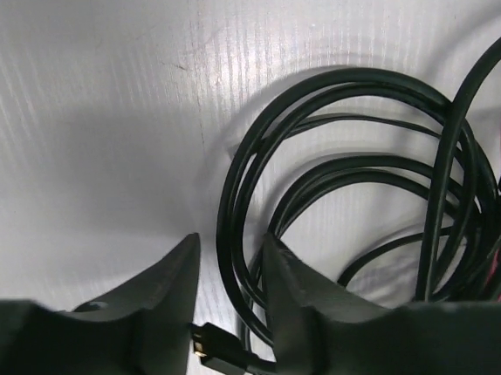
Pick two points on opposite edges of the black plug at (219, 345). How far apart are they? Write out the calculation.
Real size ≈ 1.4 cm
Opposite edges: (208, 367), (226, 332)
Size in pixels = sqrt((226 - 208)^2 + (367 - 332)^2) = 39 px
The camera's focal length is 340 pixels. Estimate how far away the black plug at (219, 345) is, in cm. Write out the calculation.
Depth = focal length * real size / size in pixels = 340 * 1.4 / 39 = 12.2 cm
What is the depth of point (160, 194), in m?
0.144
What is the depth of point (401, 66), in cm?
14.3
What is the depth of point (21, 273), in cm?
14.5
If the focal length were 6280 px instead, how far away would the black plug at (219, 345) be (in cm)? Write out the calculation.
Depth = focal length * real size / size in pixels = 6280 * 1.4 / 39 = 225.4 cm
